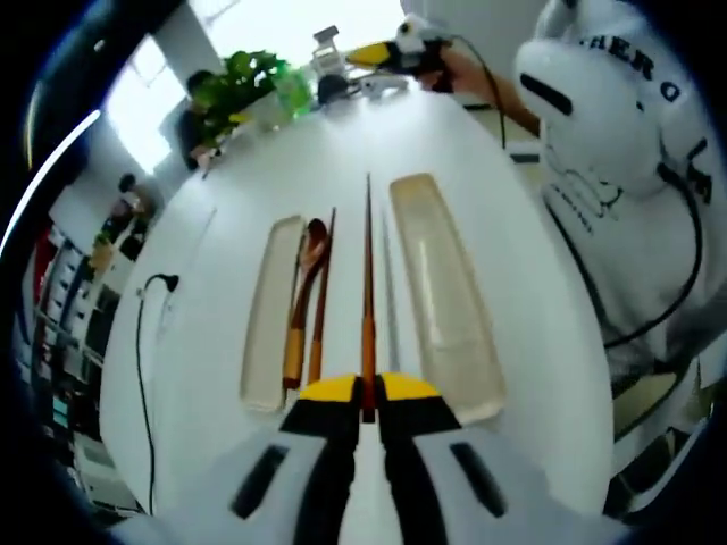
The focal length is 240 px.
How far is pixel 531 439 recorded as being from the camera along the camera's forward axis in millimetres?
105

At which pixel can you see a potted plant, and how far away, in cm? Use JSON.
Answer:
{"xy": [244, 86], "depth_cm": 55.7}

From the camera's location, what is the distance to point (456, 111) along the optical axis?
369mm

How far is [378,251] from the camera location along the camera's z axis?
23.7cm

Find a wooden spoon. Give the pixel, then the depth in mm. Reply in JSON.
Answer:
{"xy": [303, 296], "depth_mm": 232}

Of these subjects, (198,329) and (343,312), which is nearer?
(343,312)

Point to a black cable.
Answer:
(139,341)

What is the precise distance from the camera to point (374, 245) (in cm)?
24.2

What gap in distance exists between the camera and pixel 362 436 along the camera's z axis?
0.147 metres

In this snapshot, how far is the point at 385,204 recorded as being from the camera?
0.271 meters

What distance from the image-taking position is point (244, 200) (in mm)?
413

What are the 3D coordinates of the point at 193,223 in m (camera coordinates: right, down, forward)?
(-0.452, -0.119, 0.476)

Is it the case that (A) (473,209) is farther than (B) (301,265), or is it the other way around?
(B) (301,265)

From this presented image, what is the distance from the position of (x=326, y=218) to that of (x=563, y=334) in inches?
11.19

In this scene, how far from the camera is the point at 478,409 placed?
13.4 cm

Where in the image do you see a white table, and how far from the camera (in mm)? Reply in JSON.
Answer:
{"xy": [487, 169], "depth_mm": 255}

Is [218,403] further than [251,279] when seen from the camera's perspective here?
No

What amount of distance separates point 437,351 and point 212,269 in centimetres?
34.9

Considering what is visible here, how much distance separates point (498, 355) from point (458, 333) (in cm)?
3.7

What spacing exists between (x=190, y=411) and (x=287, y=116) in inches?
33.29

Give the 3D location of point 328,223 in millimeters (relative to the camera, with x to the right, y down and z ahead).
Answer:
(-51, -57, 285)
